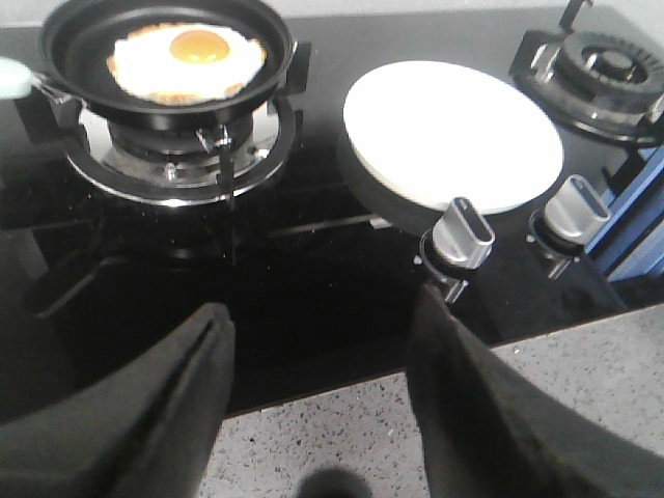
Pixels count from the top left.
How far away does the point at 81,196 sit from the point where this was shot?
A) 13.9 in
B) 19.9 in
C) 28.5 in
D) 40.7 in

A)

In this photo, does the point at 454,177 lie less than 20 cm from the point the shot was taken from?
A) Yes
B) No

B)

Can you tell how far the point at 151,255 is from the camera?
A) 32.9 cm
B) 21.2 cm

A)

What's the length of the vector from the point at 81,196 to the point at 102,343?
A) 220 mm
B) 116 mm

B)

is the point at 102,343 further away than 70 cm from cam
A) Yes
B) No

B)

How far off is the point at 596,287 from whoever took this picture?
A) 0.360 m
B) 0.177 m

A)

